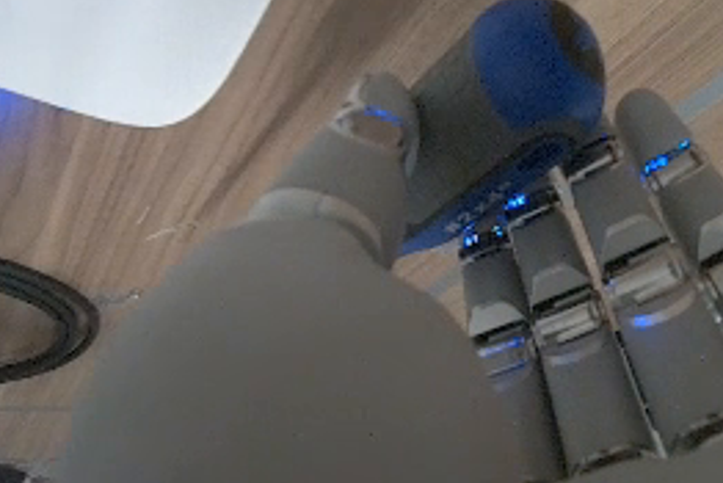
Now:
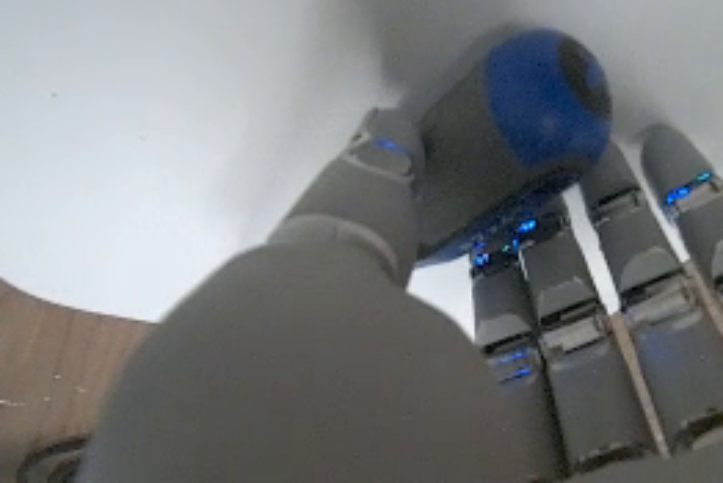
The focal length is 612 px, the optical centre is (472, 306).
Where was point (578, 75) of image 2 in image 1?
moved
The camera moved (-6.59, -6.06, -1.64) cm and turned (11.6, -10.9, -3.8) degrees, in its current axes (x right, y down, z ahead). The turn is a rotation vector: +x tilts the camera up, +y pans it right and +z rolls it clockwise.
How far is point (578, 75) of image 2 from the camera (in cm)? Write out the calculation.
In image 1: it moved, so can't triangulate
Estimated depth ≈ 13.1 cm
